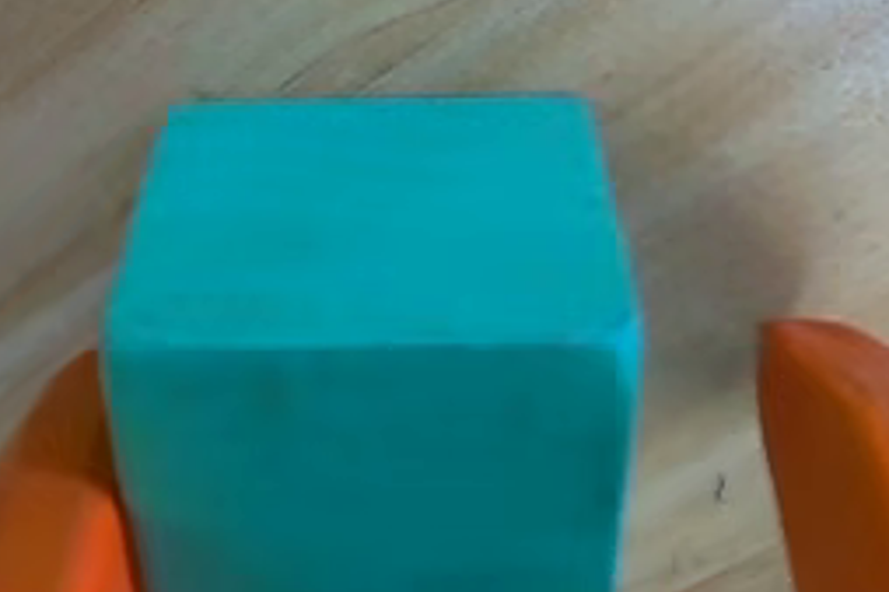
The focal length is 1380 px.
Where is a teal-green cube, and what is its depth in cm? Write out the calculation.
Position in the image: (372, 327)
Endpoints: (110, 403), (635, 397)
Apparent size = √((635 − 110)² + (403 − 397)²) = 525 px
Physical size ≈ 4.0 cm
Distance = focal length × physical size / apparent size = 1380 × 4.0 / 525 = 10.5 cm
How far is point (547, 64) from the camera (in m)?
0.13
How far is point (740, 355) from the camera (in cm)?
15.2
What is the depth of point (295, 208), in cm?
11.5
